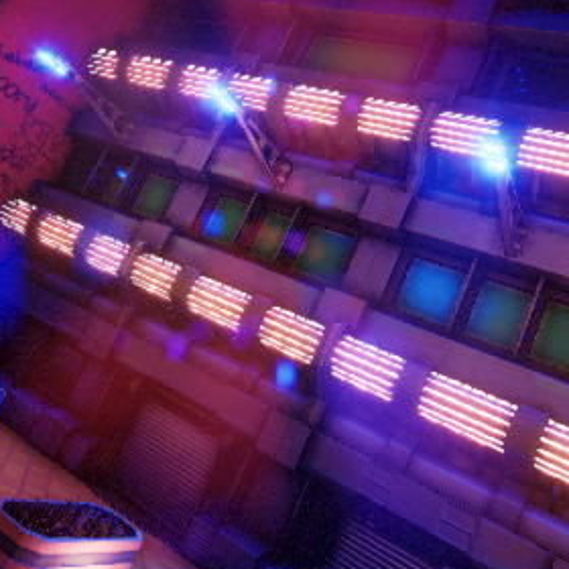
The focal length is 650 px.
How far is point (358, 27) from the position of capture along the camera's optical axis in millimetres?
14838

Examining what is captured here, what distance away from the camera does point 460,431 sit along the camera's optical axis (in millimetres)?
10554

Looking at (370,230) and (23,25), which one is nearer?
(370,230)

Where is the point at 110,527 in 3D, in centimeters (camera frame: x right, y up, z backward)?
(-241, -329, -942)

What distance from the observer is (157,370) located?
13692 millimetres

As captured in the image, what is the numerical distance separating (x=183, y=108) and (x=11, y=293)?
20.7 ft

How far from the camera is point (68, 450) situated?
14.0 meters

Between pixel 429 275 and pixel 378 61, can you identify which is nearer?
pixel 429 275

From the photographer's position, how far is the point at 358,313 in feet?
39.6

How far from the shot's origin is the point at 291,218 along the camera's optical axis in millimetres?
14321

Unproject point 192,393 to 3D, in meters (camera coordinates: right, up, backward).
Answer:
(-1.84, -2.07, -13.19)

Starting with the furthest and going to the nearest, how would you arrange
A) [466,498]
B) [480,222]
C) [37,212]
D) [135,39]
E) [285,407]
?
[135,39] → [37,212] → [285,407] → [480,222] → [466,498]

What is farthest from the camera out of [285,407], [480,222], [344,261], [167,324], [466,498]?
[167,324]

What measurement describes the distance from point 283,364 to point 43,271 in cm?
728

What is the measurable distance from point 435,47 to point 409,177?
3.44 meters

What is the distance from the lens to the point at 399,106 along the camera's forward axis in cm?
1257

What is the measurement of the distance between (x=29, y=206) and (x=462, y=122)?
35.3 feet

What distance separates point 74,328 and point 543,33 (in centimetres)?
1184

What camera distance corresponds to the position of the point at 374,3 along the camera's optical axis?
47.0 ft

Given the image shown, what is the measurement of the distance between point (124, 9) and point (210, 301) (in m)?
9.69

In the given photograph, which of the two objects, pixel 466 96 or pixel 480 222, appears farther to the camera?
pixel 466 96

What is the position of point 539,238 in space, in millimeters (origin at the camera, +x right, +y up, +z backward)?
(4387, 848, -11250)

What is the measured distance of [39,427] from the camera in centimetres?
1434
